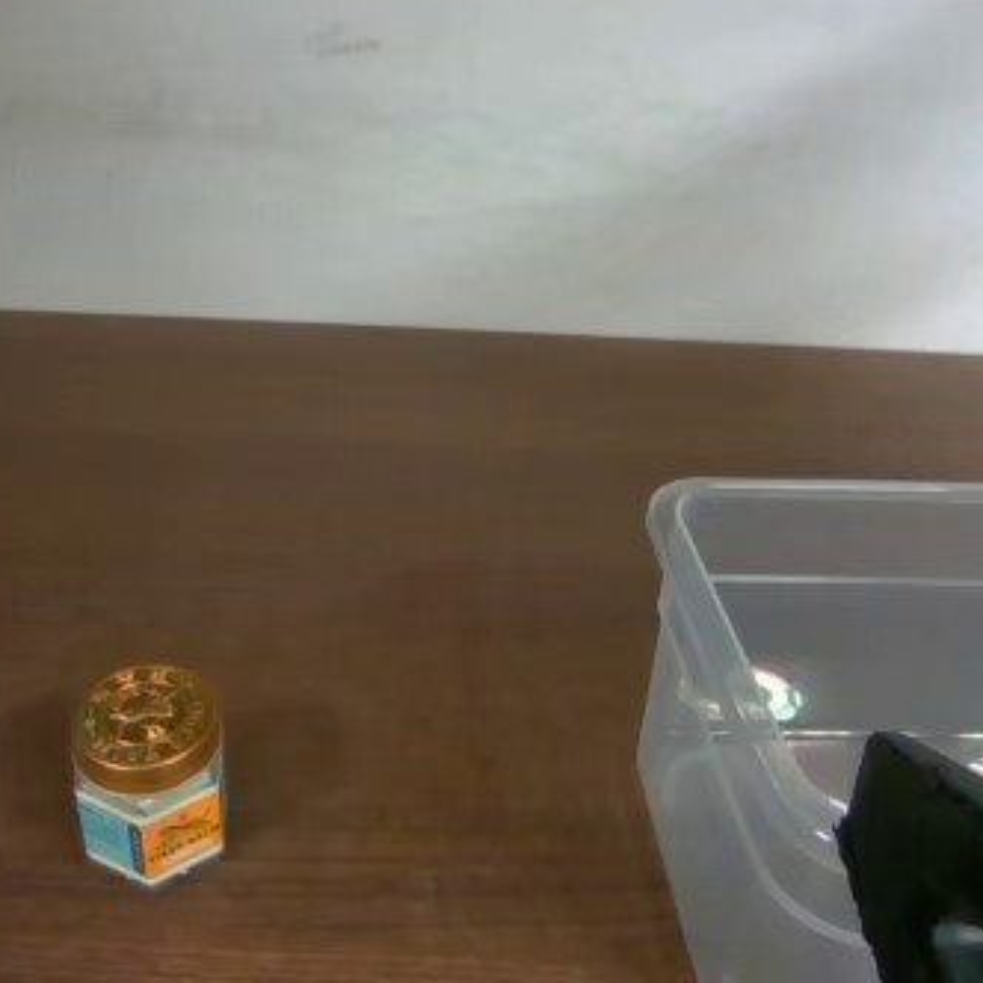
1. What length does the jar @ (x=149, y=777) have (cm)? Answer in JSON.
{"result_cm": 5.9}
